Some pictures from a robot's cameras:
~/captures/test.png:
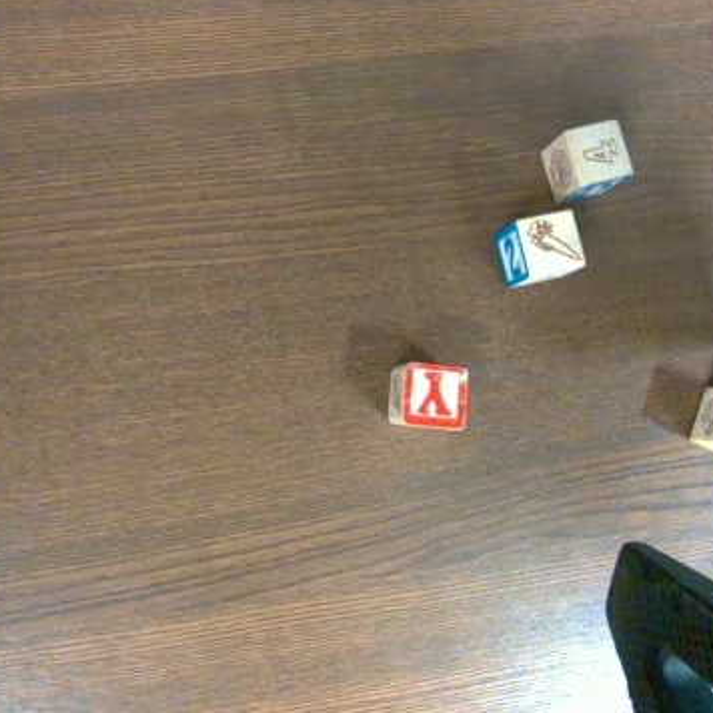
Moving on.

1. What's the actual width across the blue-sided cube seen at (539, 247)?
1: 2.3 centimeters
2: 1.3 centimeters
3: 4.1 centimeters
3
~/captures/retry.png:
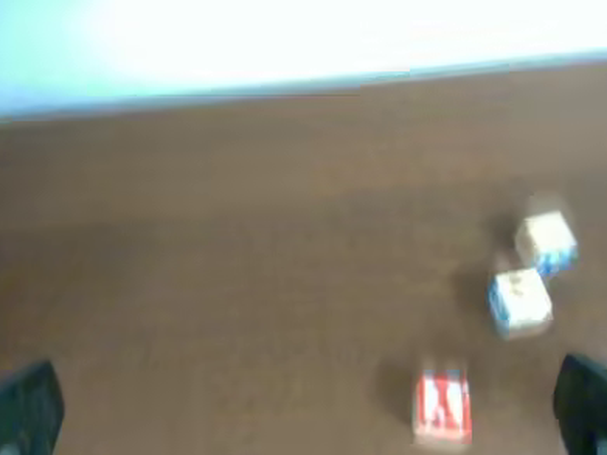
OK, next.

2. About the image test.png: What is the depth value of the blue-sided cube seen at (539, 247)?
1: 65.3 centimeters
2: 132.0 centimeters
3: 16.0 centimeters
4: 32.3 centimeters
4
